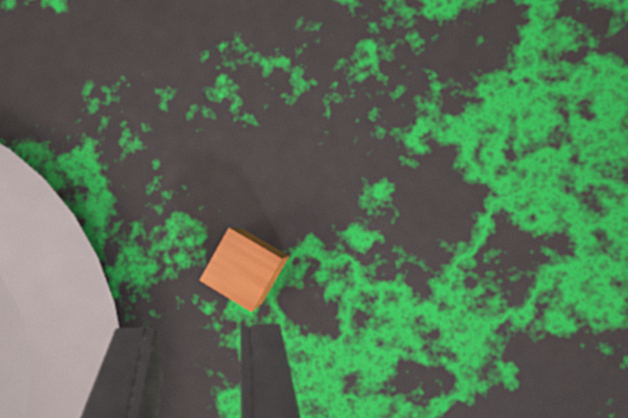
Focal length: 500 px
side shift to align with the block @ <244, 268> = 1 centimetre right
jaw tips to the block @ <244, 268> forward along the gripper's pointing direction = 9 centimetres
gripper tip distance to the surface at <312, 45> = 16 centimetres
